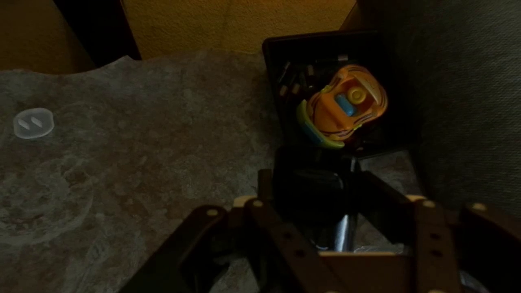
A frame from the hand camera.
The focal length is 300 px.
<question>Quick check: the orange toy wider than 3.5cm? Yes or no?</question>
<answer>yes</answer>
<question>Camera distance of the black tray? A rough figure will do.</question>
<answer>38cm</answer>
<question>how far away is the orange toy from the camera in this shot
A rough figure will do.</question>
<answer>34cm</answer>
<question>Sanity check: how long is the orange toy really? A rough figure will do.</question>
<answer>11cm</answer>
